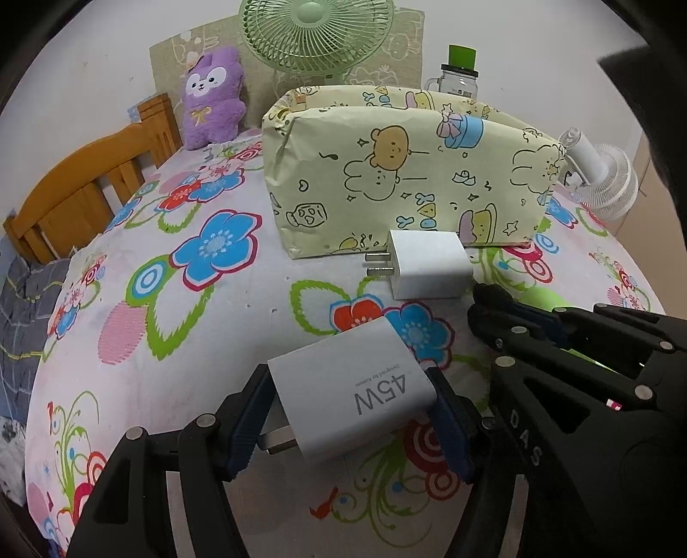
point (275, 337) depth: 5.6 inches
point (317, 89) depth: 7.6 inches
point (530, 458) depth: 1.7 inches
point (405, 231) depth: 6.2 inches
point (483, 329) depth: 4.6 inches
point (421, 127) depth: 4.1 inches
